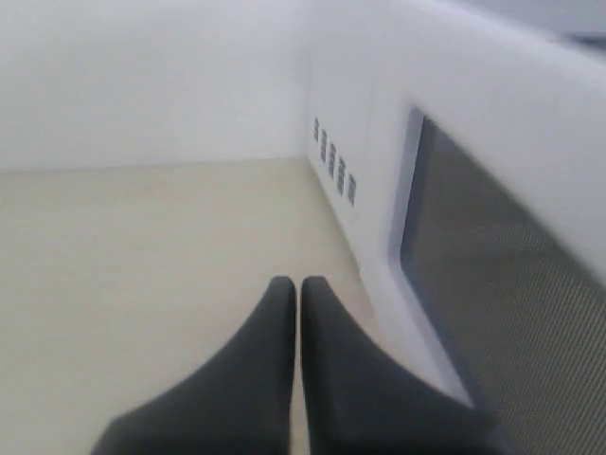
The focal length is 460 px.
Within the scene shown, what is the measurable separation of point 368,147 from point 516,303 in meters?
0.21

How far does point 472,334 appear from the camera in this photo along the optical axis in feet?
0.92

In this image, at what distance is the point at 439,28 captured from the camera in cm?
27.6

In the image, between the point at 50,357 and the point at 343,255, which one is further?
the point at 343,255

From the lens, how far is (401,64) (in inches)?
13.11

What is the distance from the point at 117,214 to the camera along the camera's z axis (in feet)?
1.85

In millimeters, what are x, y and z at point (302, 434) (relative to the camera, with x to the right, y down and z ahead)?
(1, 159, 327)

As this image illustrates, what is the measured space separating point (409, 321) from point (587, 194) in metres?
0.20

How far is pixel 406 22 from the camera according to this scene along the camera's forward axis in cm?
32.0

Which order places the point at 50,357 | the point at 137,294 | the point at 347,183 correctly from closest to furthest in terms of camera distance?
the point at 50,357, the point at 137,294, the point at 347,183

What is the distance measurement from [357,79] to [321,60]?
0.14 metres

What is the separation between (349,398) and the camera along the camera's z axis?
0.06 m

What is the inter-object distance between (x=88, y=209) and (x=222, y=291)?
23.4 centimetres

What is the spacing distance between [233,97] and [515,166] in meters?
0.48

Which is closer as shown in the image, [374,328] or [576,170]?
[576,170]

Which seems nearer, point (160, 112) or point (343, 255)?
point (343, 255)

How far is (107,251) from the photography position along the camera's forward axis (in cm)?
50.1

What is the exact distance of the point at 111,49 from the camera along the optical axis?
22.68 inches

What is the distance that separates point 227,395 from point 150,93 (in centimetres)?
60.5

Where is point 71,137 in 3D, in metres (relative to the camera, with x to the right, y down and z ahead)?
(-0.306, -0.091, 0.627)

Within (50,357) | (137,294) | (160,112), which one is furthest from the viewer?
(160,112)

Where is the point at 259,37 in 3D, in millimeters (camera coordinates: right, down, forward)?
(-53, -215, 598)

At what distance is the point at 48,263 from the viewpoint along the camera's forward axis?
18.93 inches
